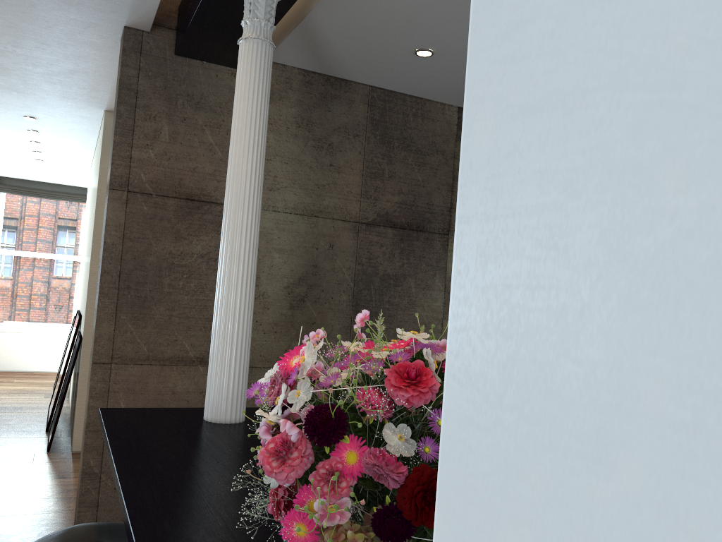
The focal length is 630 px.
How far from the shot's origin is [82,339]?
5.47m

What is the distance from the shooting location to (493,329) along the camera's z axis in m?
0.31

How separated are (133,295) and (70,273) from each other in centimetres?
739

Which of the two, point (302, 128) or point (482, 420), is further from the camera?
point (302, 128)

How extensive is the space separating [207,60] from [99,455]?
7.97 ft

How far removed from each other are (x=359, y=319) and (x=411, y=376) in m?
0.15

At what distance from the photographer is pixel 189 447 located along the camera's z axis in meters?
2.21

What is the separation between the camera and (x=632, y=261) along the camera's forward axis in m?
0.24

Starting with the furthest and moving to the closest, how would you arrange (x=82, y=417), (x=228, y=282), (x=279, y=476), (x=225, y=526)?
(x=82, y=417)
(x=228, y=282)
(x=225, y=526)
(x=279, y=476)

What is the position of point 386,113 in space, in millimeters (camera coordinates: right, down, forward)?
(176, -1106, 4407)

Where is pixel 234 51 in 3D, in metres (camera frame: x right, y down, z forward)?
(-0.74, -1.29, 3.67)

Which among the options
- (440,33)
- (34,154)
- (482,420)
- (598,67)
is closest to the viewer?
(598,67)

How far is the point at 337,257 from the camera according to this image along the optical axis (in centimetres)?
424

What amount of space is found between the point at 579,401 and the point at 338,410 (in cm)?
83

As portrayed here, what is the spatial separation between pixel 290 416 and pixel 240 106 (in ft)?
6.06

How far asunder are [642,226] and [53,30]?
4350 mm

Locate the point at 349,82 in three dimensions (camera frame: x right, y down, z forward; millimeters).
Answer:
(-80, -1294, 4288)

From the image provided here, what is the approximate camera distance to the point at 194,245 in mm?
3830

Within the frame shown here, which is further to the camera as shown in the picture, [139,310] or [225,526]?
[139,310]

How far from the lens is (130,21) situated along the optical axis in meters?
3.61

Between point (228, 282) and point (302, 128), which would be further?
point (302, 128)

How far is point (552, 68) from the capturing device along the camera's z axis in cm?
29

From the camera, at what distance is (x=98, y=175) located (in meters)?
5.56
